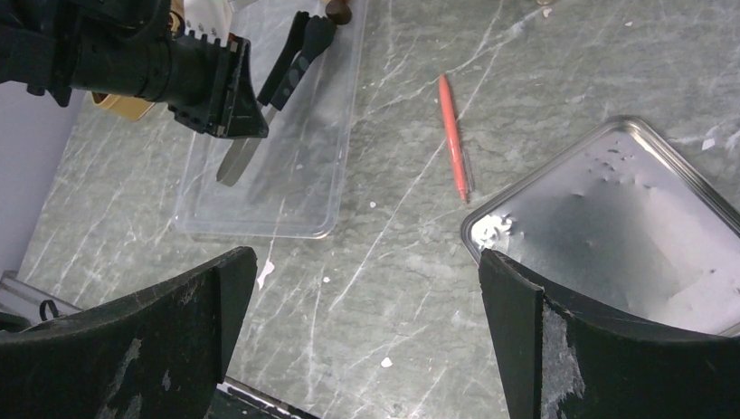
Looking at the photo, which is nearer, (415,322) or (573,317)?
(573,317)

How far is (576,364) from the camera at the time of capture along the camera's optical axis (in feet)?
0.244

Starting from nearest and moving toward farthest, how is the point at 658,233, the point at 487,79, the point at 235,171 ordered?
the point at 658,233 < the point at 487,79 < the point at 235,171

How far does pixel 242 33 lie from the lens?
57.8cm

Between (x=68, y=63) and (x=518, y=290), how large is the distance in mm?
341

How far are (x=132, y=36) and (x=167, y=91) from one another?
0.050 metres

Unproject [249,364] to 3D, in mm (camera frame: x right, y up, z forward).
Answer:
(-135, -173, 442)

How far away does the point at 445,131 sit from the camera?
0.403 meters

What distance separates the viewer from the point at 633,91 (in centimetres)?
34.1

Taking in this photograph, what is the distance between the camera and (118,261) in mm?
576

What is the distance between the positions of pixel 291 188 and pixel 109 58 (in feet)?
0.726

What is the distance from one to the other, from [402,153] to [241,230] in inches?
8.80

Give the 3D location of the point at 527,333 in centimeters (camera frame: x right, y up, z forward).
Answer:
(4.0, -3.2, 9.9)

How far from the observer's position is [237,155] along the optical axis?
461 mm

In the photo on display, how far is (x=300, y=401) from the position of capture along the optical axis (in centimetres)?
40.5

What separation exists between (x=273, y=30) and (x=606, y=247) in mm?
495

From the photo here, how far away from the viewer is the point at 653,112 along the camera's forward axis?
330 mm

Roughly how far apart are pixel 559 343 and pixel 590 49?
378mm

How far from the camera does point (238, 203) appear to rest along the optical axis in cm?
50.4

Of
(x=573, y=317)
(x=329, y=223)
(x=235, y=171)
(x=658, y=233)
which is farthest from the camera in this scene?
(x=235, y=171)

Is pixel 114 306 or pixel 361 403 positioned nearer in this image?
pixel 114 306

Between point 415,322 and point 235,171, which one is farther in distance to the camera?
point 235,171

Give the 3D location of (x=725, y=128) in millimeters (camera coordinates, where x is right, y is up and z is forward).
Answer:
(289, 66, 306)
